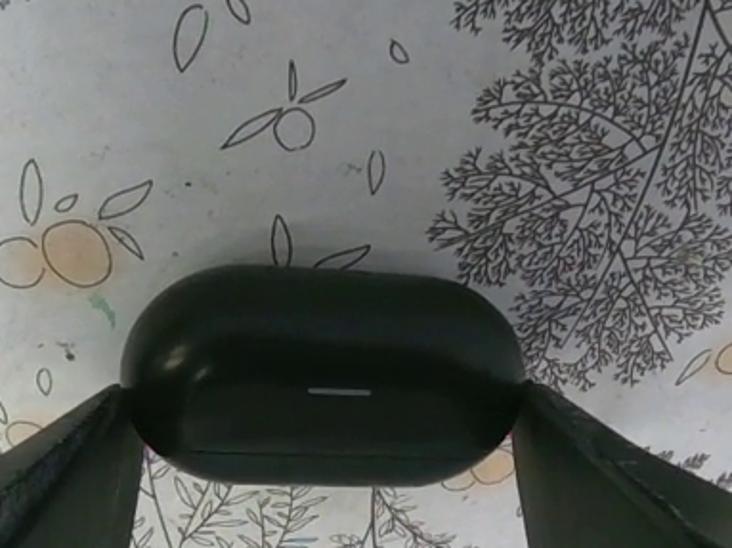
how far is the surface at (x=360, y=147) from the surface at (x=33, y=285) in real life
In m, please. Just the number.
0.059
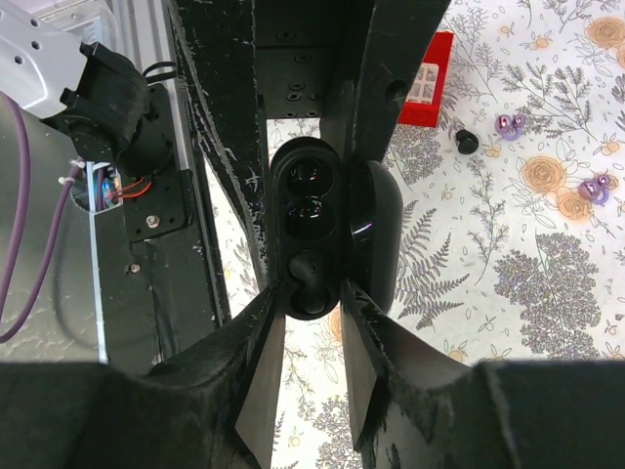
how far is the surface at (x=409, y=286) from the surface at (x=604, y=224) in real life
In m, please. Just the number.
0.188
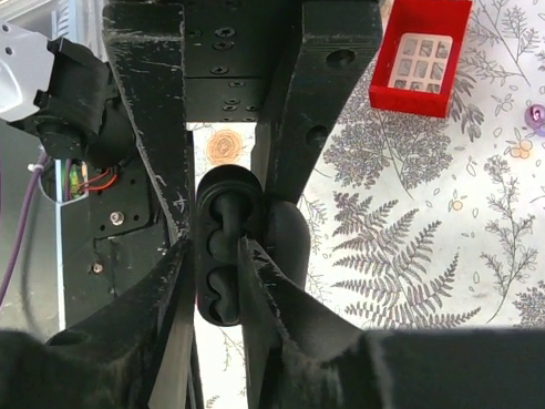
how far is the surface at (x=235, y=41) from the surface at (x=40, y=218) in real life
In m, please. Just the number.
0.449
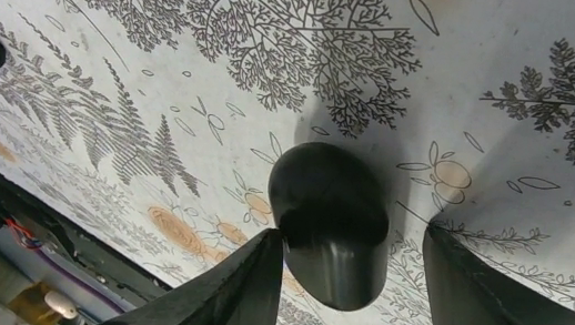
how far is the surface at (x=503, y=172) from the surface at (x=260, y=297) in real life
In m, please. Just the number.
0.066
